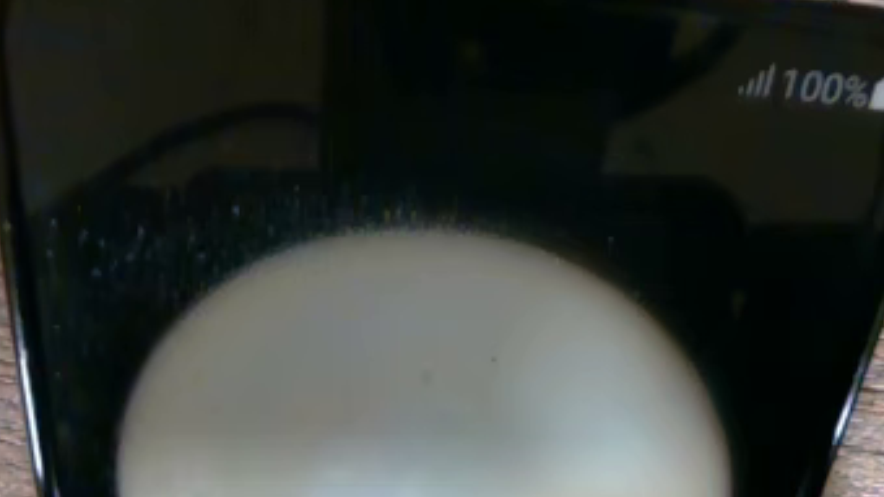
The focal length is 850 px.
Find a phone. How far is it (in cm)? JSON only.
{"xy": [269, 87], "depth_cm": 6.4}
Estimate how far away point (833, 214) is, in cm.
6.9
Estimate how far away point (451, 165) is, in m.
0.067
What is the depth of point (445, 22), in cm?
6.2
